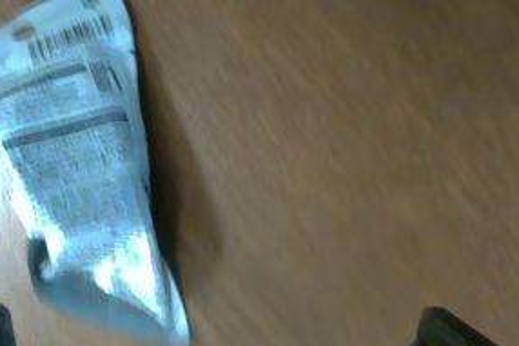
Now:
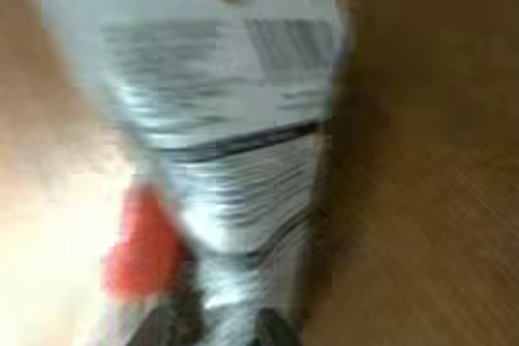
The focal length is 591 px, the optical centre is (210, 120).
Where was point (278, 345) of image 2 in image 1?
on the gripper
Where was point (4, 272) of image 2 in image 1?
hidden
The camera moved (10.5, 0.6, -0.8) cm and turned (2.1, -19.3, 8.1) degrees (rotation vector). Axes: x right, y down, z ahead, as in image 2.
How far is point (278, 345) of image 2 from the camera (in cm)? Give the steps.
In image 1: it moves with the camera, so can't triangulate
Depth ≈ 7.7 cm
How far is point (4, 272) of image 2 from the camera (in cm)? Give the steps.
In image 1: hidden, so can't triangulate
Depth ≈ 24.4 cm
